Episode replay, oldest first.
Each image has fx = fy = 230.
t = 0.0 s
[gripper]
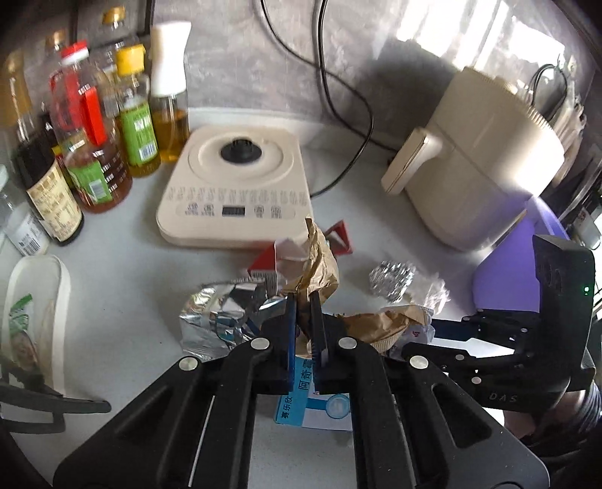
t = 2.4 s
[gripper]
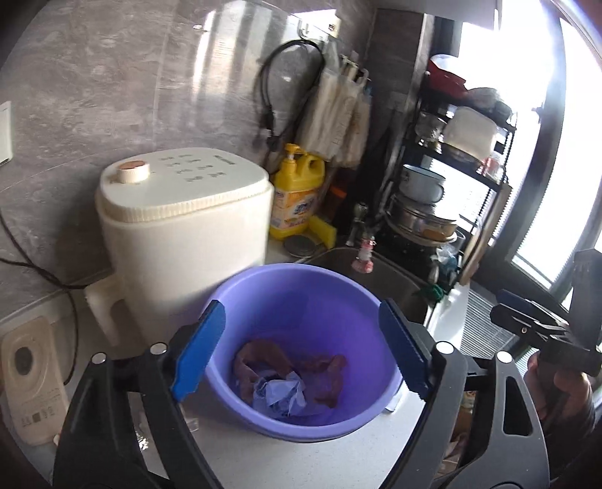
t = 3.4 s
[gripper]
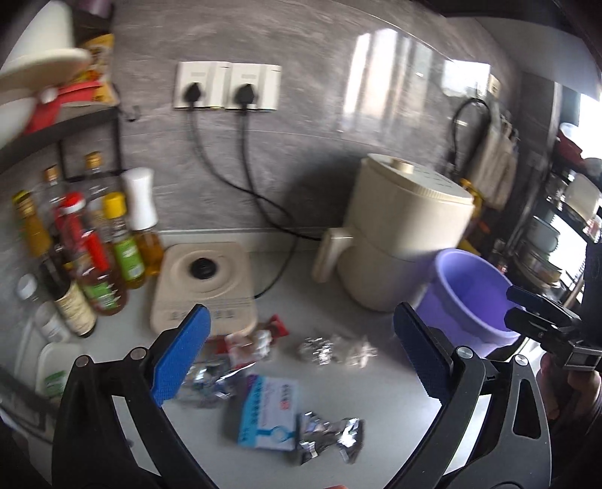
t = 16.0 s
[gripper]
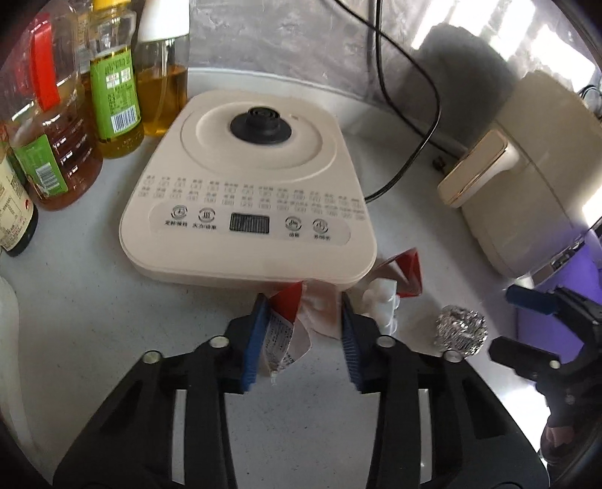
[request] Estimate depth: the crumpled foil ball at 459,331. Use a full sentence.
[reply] In camera coordinates, the crumpled foil ball at 459,331 has a depth of 13.2 centimeters.
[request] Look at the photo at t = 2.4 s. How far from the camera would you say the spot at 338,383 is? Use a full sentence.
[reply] In camera coordinates, the spot at 338,383 has a depth of 25.6 centimeters.
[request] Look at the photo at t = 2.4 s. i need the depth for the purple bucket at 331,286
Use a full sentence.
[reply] The purple bucket at 331,286 appears at a camera distance of 27.5 centimeters.
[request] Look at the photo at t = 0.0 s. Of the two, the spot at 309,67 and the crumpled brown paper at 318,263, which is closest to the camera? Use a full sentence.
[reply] Of the spot at 309,67 and the crumpled brown paper at 318,263, the lower depth value goes to the crumpled brown paper at 318,263.
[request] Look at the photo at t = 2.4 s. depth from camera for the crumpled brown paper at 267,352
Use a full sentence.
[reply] The camera is separated from the crumpled brown paper at 267,352 by 30.0 centimeters.
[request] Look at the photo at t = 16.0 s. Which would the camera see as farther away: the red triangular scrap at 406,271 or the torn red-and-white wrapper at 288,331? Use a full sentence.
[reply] Given the red triangular scrap at 406,271 and the torn red-and-white wrapper at 288,331, the farther one from the lens is the red triangular scrap.
